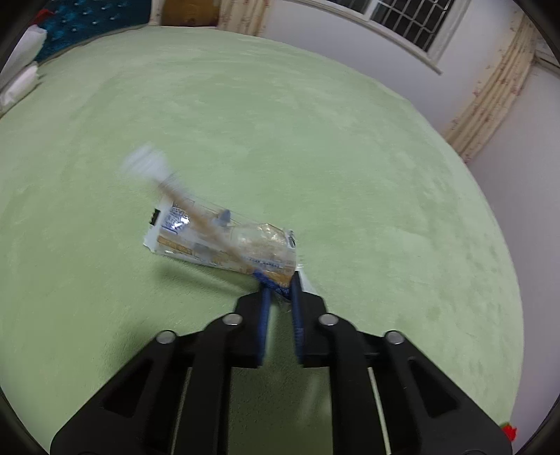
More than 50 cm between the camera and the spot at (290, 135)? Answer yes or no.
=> No
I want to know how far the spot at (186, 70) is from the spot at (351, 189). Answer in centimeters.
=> 36.4 cm
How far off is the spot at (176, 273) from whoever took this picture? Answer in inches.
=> 4.3 in
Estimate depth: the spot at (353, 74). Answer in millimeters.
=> 743 mm
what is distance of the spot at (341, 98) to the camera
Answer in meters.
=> 0.388 m
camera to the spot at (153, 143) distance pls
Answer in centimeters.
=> 16.1 cm
